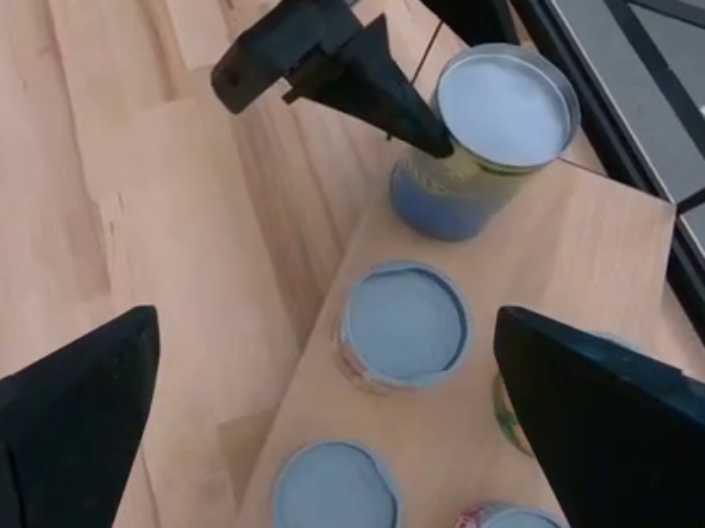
Would a ruler show the can at pixel [504, 102] as wider than 0.04 m? (yes/no)
Answer: Yes
Okay, and how long is the can at pixel [504, 102]?
Answer: 0.122 m
